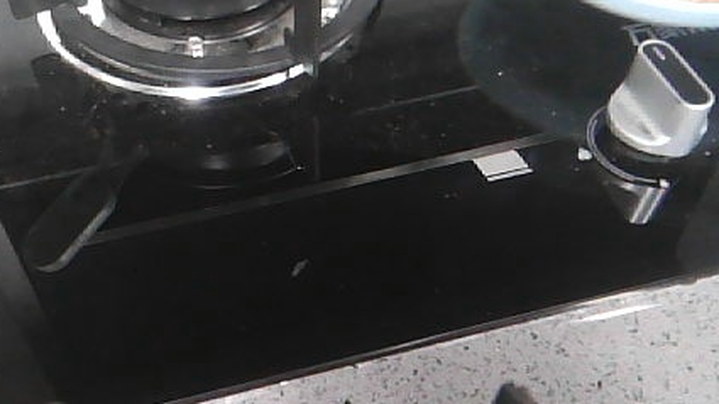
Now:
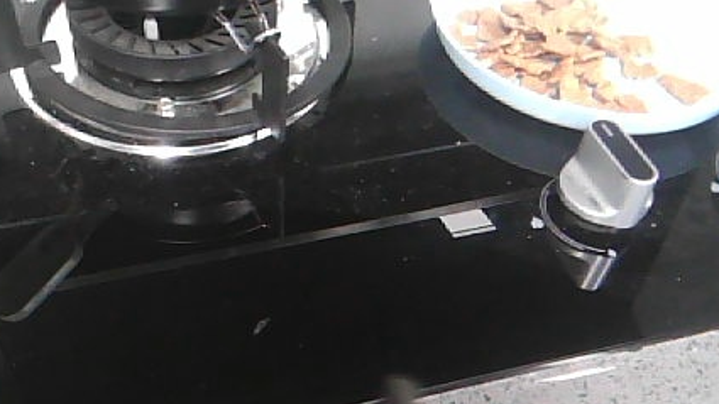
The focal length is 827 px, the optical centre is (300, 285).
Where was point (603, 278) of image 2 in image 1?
[653, 210]
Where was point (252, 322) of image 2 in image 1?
[291, 264]
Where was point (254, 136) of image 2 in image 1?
[287, 73]
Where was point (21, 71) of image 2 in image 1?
[47, 15]
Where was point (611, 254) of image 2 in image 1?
[663, 185]
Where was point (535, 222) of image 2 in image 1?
[582, 154]
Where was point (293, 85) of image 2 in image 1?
[326, 19]
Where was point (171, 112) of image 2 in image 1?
[201, 51]
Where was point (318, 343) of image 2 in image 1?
[358, 284]
